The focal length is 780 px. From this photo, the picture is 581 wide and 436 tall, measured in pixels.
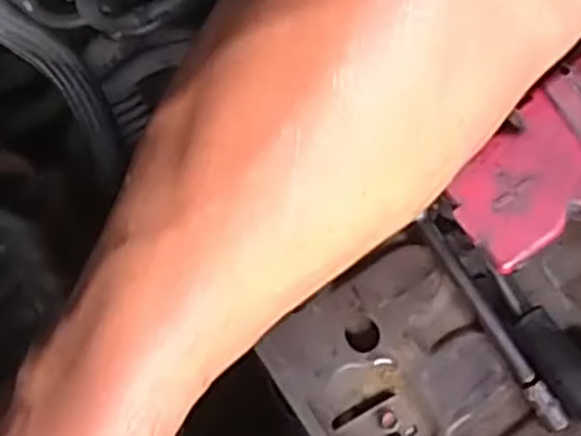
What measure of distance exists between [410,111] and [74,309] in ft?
0.447

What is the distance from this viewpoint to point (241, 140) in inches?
9.19

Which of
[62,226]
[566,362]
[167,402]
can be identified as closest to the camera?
[167,402]

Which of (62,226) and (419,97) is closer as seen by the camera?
(419,97)

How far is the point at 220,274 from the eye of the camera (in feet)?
0.823

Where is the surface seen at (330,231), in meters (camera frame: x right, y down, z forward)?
(0.013, 0.004, 0.245)

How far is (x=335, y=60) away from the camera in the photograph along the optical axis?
8.40 inches

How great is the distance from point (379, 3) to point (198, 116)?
6.9 cm

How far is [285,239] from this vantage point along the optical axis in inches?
9.56

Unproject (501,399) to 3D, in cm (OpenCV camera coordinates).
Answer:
(12.7, 10.9, 47.4)

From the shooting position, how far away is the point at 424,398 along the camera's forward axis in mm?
476

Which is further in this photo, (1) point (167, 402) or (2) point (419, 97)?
(1) point (167, 402)

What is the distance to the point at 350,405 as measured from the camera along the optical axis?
0.478 m

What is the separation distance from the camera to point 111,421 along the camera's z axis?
27.2cm

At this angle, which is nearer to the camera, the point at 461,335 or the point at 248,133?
the point at 248,133

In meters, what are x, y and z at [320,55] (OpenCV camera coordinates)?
(0.008, -0.045, 0.215)

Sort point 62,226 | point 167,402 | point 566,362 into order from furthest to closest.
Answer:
point 62,226 → point 566,362 → point 167,402

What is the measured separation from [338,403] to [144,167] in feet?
0.859

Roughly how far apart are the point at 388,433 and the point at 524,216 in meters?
0.228

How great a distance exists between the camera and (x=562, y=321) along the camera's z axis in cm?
48.9

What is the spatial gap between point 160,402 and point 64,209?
358mm

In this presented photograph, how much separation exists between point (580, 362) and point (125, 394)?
0.942ft

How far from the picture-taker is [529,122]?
284 mm
